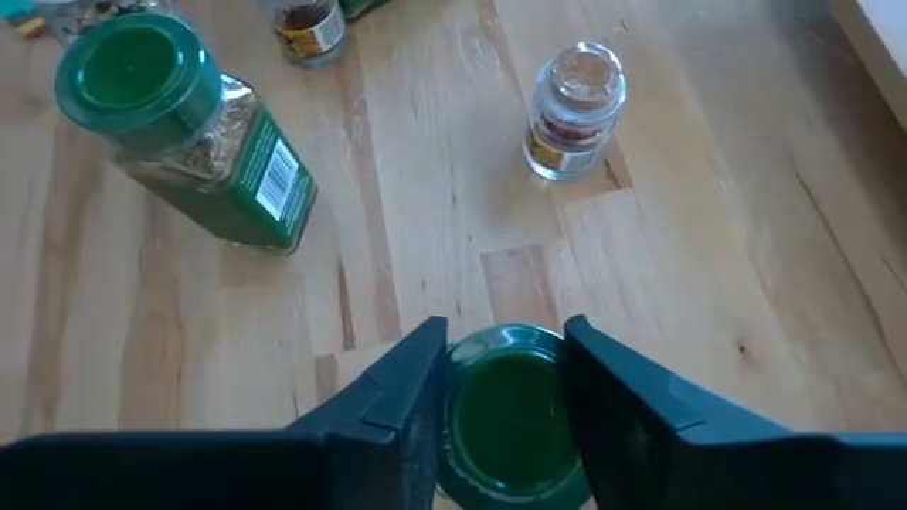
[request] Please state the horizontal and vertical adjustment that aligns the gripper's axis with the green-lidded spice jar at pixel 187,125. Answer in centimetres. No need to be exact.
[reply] Left by 10 centimetres, up by 4 centimetres.
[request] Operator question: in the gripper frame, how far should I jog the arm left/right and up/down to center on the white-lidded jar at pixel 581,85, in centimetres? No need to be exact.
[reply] Right by 4 centimetres, up by 6 centimetres.
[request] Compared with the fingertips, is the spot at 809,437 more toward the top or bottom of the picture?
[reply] Bottom.
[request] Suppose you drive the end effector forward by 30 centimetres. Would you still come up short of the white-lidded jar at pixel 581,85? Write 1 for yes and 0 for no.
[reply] 0
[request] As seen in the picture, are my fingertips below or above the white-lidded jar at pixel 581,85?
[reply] Below.
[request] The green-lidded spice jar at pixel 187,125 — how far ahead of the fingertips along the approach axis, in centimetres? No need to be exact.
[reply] ~5 centimetres.
